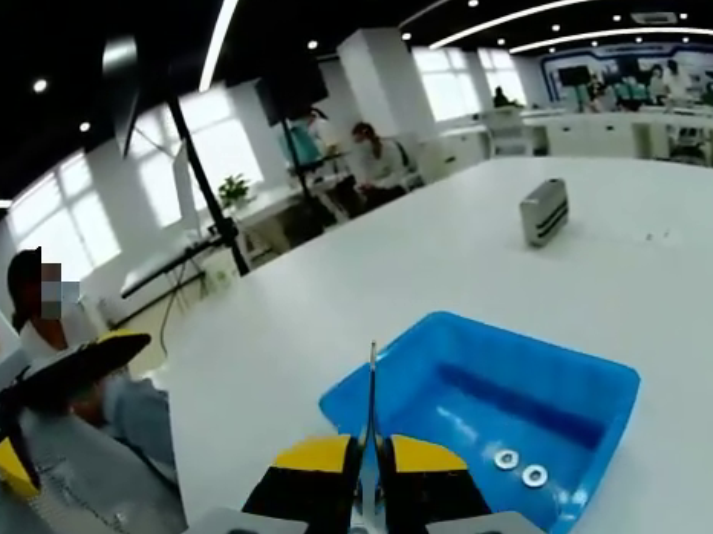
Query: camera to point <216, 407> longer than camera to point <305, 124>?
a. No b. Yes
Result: a. No
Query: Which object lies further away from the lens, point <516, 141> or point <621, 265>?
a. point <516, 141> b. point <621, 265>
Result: a. point <516, 141>
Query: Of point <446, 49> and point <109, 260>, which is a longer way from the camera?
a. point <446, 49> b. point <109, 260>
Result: a. point <446, 49>
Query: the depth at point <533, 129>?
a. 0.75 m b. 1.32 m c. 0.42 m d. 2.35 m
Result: d. 2.35 m
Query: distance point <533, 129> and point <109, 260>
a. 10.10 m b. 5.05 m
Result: b. 5.05 m
